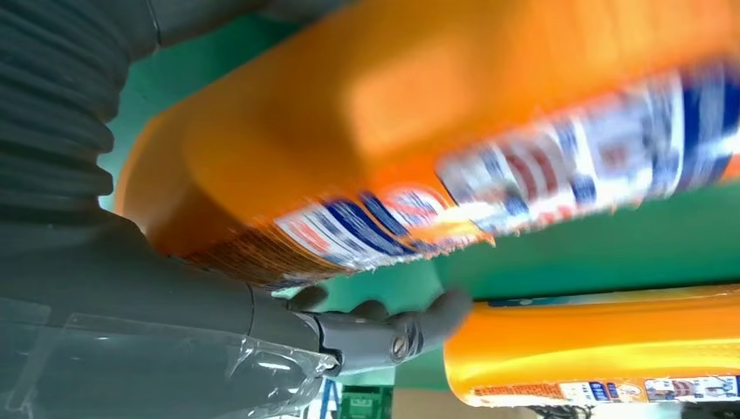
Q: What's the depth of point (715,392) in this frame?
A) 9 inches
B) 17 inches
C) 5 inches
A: A) 9 inches
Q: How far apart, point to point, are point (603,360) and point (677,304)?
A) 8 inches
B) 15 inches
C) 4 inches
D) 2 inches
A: D) 2 inches
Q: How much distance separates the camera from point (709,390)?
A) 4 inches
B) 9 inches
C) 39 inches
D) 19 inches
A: B) 9 inches
